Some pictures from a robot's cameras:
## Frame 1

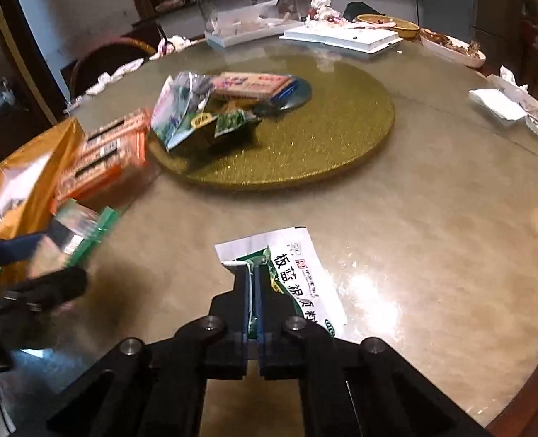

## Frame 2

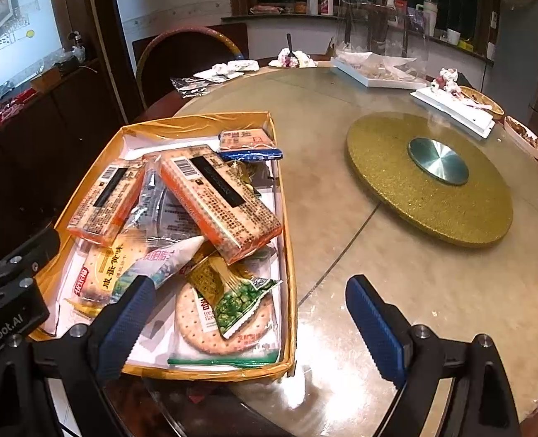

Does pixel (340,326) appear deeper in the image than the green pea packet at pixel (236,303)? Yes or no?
yes
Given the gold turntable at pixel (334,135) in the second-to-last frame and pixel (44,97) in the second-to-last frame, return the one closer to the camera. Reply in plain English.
Should be the gold turntable at pixel (334,135) in the second-to-last frame.
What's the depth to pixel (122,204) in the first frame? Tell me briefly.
Maybe 10.0 inches.
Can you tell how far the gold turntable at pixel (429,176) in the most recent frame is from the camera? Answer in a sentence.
Its depth is about 12.7 inches.
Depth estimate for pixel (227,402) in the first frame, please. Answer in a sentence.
I'd estimate 5.3 inches.
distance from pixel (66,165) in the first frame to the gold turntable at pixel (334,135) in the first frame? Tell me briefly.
approx 12.9 inches
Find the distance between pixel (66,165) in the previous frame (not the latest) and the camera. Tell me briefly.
Looks like 9.7 inches.
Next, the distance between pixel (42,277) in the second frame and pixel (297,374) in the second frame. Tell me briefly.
Close to 9.9 inches.
